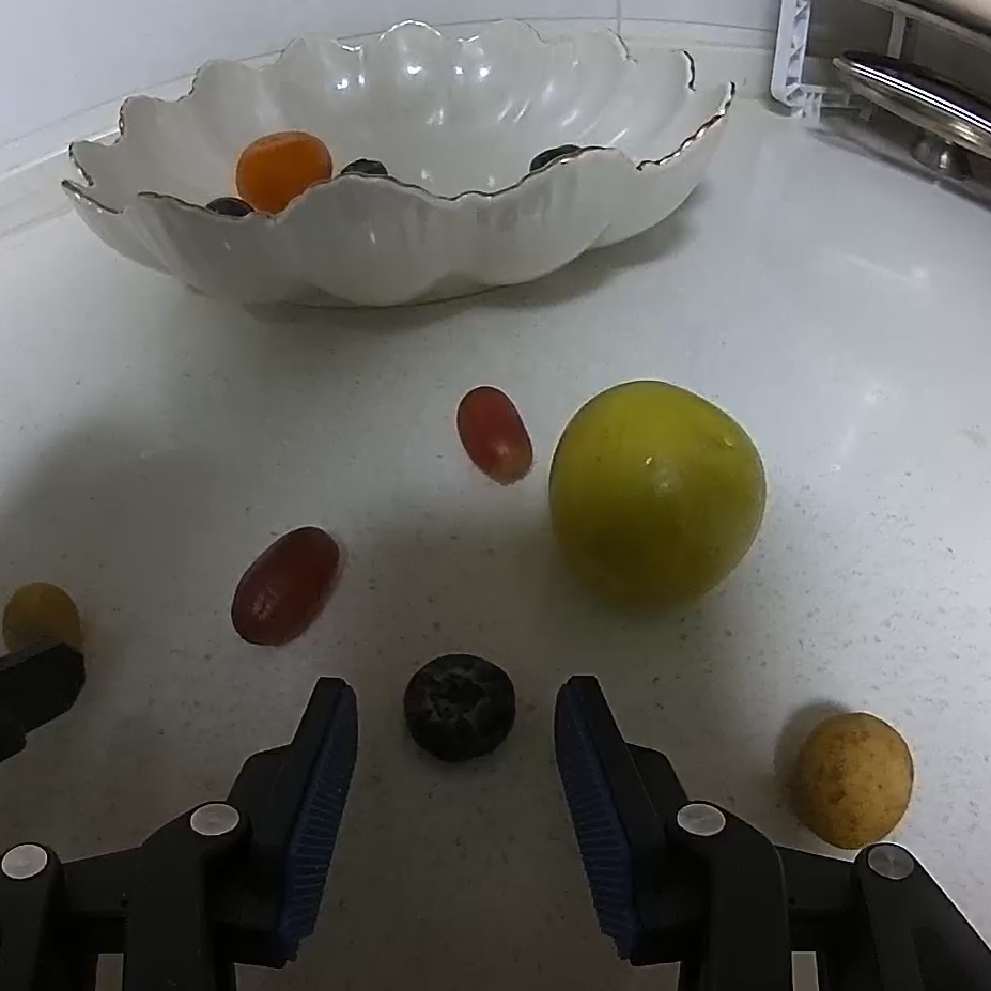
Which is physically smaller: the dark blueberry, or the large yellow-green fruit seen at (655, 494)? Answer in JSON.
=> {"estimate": "dark blueberry"}
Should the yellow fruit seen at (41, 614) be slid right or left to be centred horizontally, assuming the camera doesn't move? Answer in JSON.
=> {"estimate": "right"}
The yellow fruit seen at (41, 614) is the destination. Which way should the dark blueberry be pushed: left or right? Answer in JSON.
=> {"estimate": "left"}
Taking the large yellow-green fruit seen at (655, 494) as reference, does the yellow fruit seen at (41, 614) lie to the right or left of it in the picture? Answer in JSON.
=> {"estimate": "left"}
